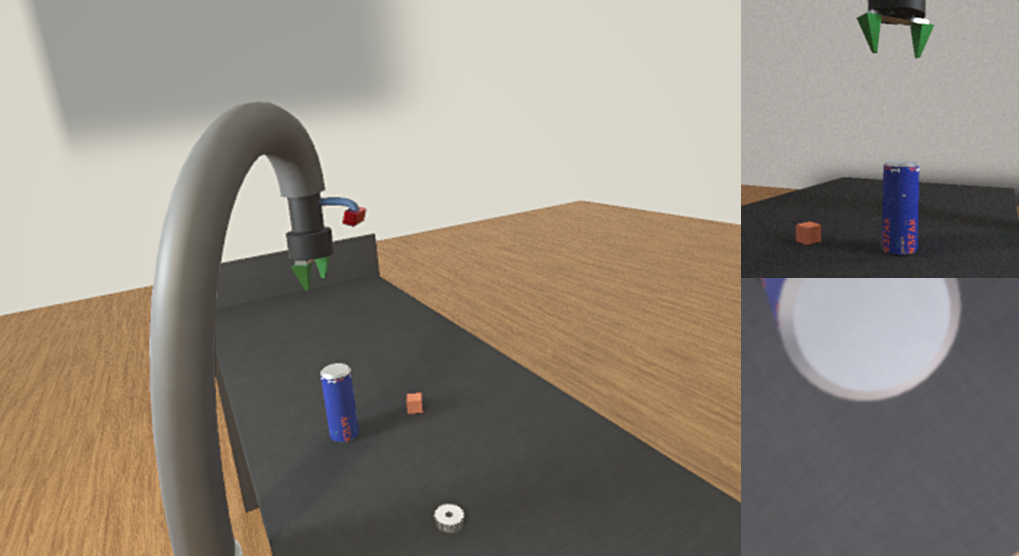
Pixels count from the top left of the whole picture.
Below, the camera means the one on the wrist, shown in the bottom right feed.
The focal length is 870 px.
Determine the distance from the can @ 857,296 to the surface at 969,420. 174 millimeters
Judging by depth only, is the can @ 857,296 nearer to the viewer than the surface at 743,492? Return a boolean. true
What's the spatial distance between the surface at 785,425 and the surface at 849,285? 159 millimeters
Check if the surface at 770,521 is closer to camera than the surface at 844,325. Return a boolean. false
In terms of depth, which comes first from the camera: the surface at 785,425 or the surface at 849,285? the surface at 849,285
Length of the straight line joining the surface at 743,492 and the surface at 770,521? 20 millimeters
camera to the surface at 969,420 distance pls 415 millimeters
